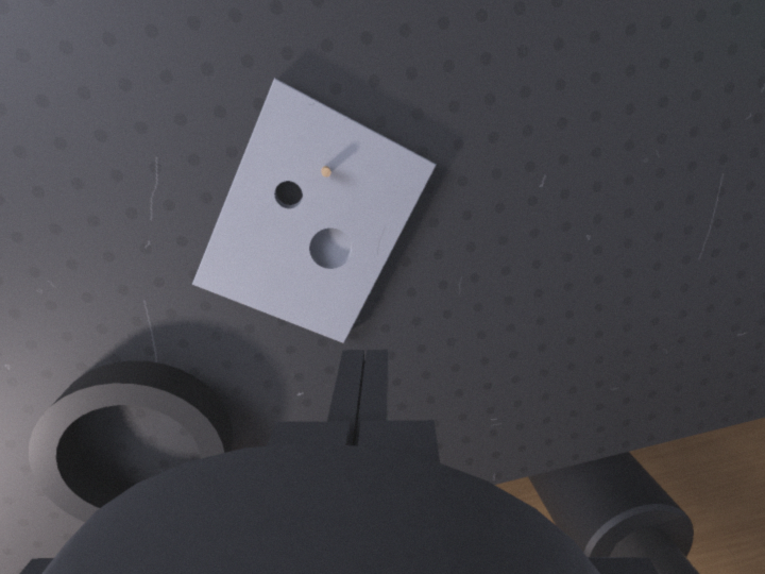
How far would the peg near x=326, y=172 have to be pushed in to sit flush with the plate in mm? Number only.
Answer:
9
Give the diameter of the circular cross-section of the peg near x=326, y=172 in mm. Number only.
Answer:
4
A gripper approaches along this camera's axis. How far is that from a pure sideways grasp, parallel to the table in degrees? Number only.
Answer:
68
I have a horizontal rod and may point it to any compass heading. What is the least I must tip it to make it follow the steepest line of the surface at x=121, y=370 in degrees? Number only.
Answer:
90
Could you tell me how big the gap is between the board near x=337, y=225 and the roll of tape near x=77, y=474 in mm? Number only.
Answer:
57
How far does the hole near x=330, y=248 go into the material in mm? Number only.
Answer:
8
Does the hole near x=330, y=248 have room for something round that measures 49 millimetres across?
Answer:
Nope.
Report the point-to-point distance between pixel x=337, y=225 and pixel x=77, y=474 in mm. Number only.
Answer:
211
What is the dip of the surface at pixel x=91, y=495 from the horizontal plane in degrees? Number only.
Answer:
90
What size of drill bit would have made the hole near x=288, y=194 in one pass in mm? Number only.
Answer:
14
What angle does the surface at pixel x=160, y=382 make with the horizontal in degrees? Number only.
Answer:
90
